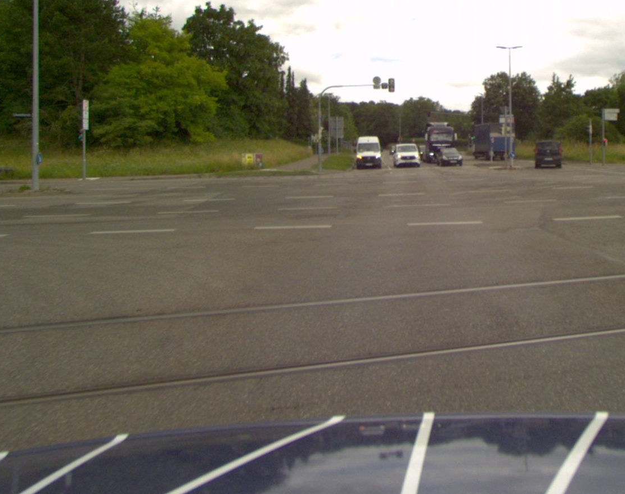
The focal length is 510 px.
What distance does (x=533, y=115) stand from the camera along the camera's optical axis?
62666 millimetres

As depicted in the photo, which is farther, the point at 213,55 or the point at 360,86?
the point at 213,55

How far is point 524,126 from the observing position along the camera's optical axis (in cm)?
6343

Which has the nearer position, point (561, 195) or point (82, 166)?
point (561, 195)

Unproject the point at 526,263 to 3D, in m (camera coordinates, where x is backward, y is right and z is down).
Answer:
(-8.54, 3.74, 0.34)

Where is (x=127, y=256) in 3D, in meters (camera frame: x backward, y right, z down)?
(-9.50, -2.88, 0.07)

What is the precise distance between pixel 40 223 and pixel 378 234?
349 inches

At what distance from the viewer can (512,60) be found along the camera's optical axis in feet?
101

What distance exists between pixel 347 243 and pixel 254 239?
1.96 meters

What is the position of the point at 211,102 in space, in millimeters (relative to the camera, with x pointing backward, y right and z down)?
(-49133, -8867, -13474)

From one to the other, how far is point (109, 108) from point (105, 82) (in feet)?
17.9

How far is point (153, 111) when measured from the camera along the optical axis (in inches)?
1787

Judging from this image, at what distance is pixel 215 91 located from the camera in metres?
57.7

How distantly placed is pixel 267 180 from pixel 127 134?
2017 cm

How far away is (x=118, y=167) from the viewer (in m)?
35.7

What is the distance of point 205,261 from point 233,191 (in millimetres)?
13708

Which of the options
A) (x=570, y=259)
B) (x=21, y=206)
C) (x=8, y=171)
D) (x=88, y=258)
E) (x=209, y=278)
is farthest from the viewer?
(x=8, y=171)

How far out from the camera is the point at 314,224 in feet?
39.0

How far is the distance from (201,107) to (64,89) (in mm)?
12679

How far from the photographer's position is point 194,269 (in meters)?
8.06

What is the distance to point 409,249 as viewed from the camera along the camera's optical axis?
8369 millimetres

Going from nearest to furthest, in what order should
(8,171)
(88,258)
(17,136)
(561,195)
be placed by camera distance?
1. (88,258)
2. (561,195)
3. (8,171)
4. (17,136)

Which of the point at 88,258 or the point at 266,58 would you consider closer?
the point at 88,258
